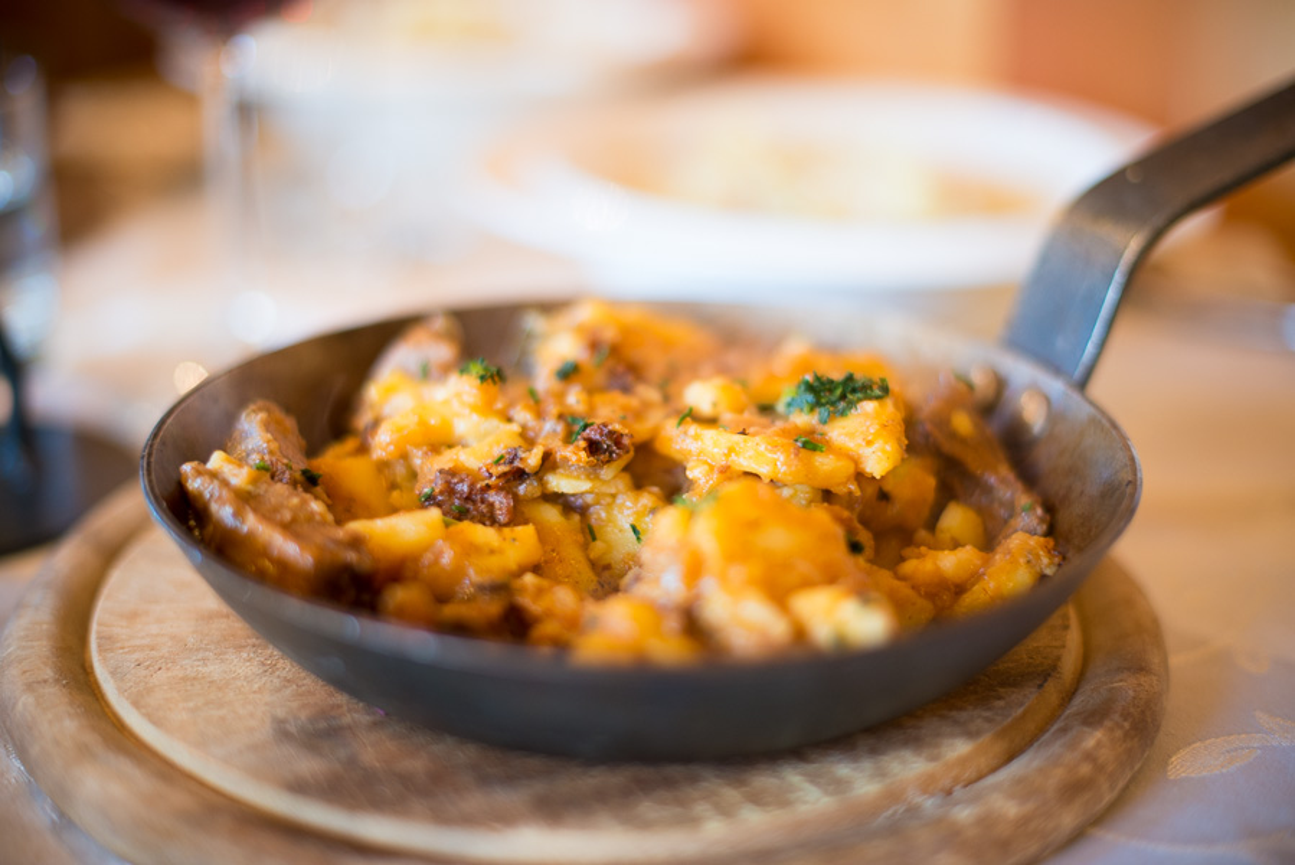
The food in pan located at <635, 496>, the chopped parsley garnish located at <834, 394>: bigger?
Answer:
my pick is the food in pan
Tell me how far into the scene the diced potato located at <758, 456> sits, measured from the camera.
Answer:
It's about 13 inches away.
